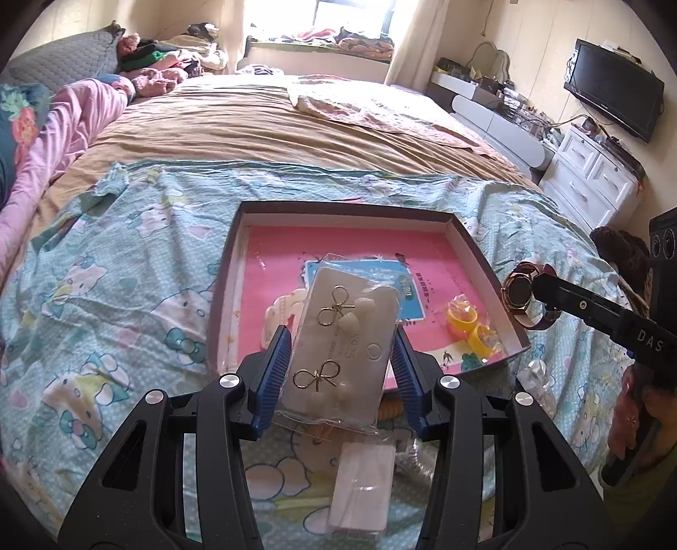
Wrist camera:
the spot at (x=165, y=270) depth estimate (centimetres): 24.5
distance between the spot at (x=556, y=301) and the spot at (x=442, y=100) (centimetres): 267.6
white packet (x, y): (x=362, y=482)
pixel of the card: (x=345, y=341)
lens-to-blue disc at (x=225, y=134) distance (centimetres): Blue disc not visible.
Hello Kitty sheet pixel: (x=127, y=271)
